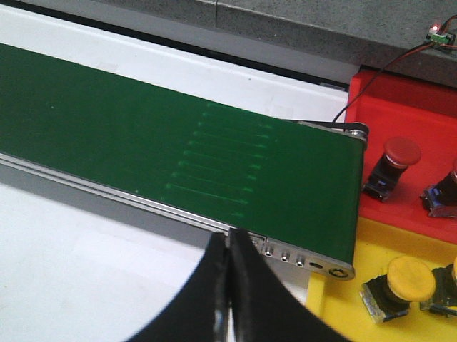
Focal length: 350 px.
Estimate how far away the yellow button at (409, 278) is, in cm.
29.0
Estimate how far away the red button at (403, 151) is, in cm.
37.0
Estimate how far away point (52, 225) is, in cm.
38.4
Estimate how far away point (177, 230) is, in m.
0.389
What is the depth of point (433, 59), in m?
0.456
